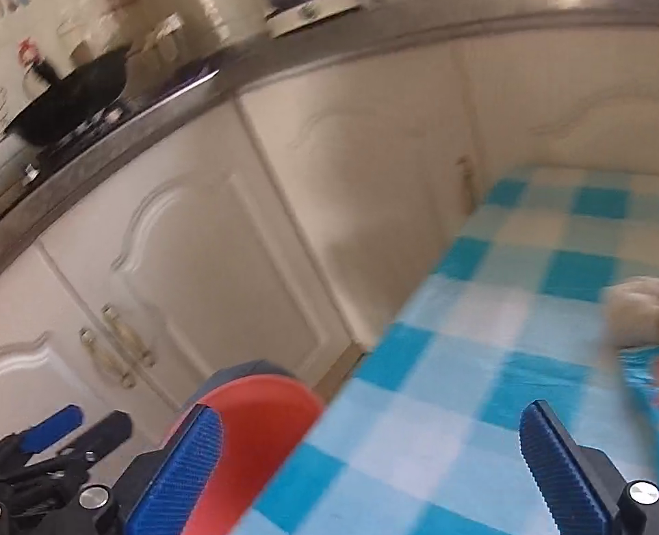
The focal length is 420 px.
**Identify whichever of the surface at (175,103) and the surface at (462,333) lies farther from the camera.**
The surface at (175,103), it's more distant.

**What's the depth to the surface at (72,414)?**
Depth: 27.5 centimeters.

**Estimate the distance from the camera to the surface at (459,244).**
The camera is 36.4 centimeters from the surface at (459,244).

